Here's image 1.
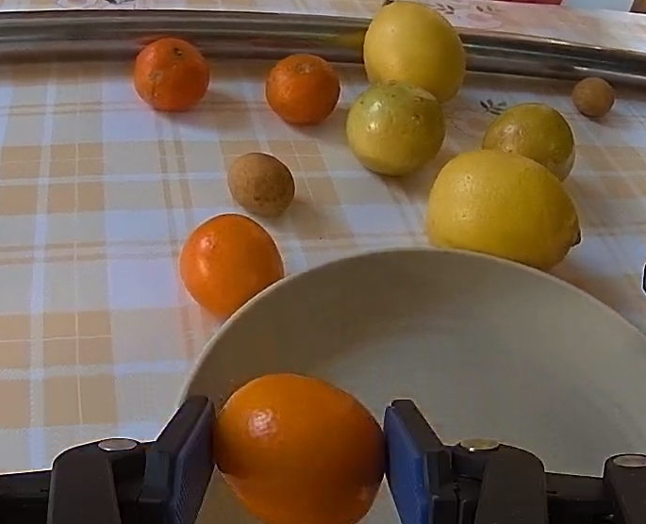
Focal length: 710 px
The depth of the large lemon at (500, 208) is 26.9cm.
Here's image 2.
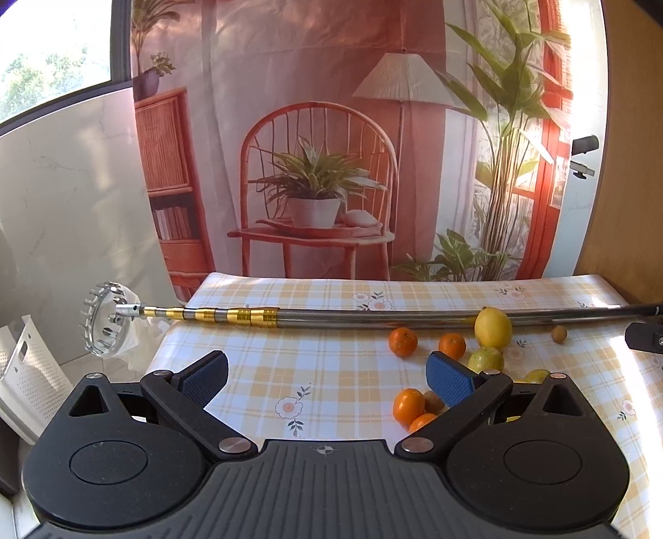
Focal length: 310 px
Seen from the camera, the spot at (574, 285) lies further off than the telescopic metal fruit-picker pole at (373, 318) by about 8.4cm.
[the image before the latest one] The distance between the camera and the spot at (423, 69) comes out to 35.2cm.
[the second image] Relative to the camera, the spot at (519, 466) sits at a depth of 4.6cm.
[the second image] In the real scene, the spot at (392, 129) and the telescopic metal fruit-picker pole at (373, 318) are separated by 47.6cm, point to point.
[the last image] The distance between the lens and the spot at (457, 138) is 64.5cm.
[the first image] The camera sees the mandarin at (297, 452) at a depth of 12.9cm.
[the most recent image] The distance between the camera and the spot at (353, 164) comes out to 71.9cm.
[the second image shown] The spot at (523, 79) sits 52.0cm from the camera.
